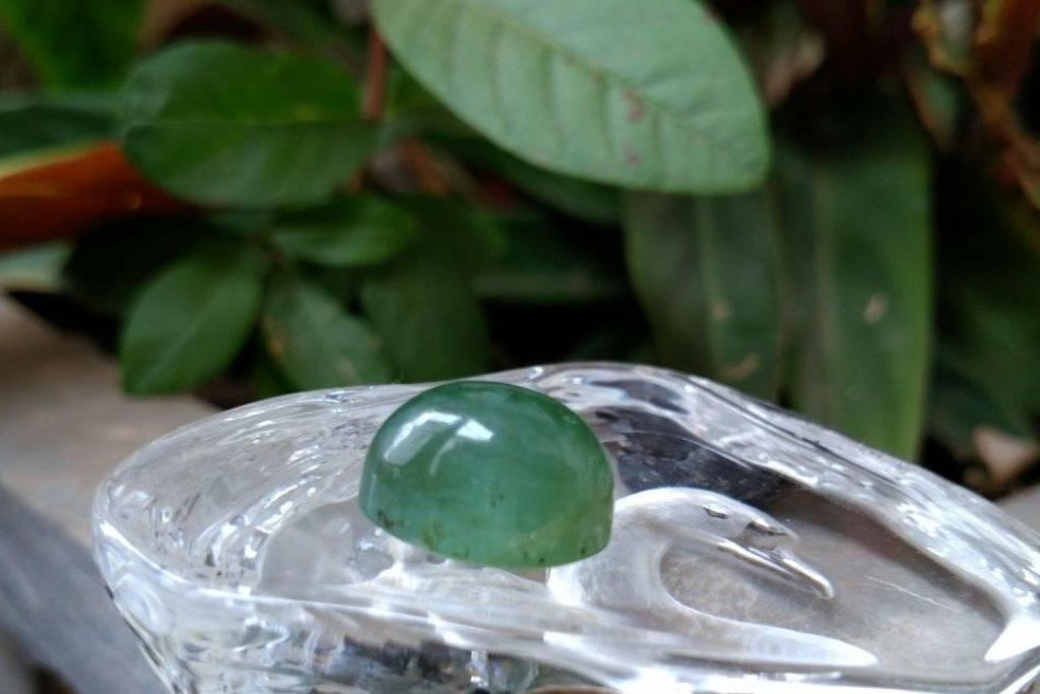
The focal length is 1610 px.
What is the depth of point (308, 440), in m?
0.25
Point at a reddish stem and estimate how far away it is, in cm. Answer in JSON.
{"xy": [376, 76], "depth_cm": 35.0}
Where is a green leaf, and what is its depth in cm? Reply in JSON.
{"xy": [859, 277], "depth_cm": 35.1}
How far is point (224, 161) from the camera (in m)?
0.31
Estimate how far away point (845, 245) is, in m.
0.35
